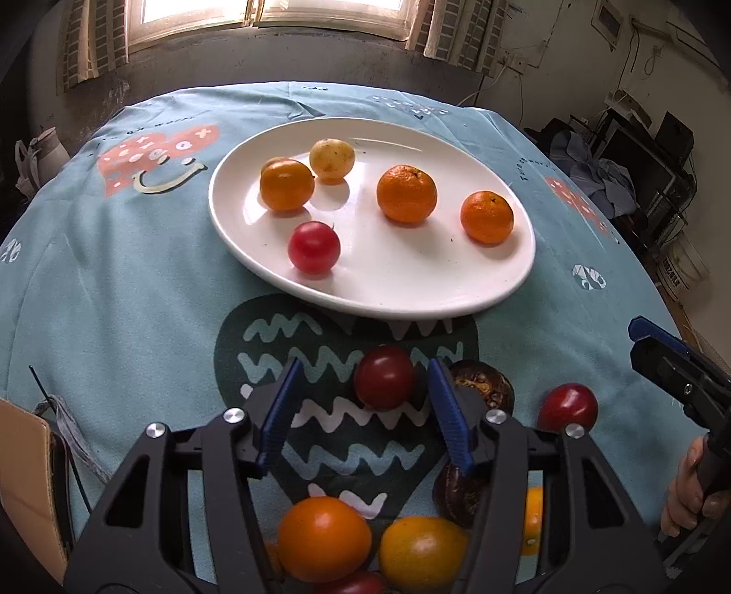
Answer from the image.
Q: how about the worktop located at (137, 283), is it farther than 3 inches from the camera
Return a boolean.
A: true
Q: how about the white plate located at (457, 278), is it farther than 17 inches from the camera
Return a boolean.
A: false
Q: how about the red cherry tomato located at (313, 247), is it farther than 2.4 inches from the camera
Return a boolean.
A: true
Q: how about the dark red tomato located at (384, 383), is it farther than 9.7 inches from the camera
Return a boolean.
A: false
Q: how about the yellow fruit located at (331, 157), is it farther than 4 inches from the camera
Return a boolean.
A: true
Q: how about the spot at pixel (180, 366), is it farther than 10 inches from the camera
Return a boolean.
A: false
